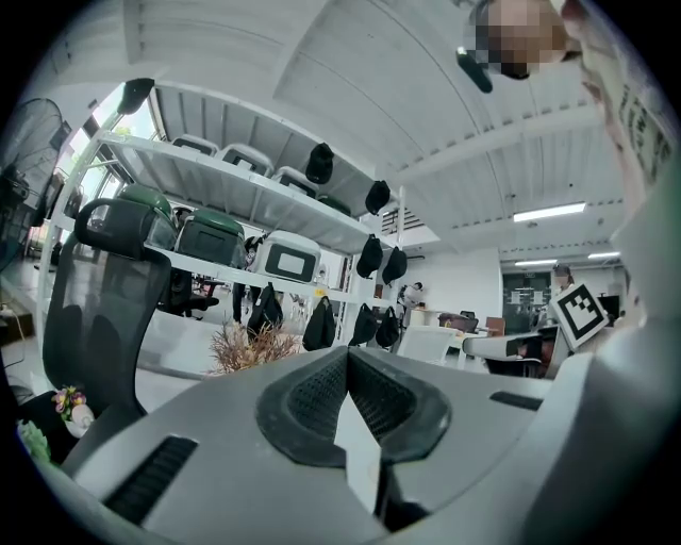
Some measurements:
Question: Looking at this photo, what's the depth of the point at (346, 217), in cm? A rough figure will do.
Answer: 87 cm

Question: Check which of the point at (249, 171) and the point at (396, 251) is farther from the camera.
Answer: the point at (396, 251)

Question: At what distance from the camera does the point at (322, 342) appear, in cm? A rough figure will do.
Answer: 66 cm

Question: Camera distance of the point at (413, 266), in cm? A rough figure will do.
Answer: 462 cm

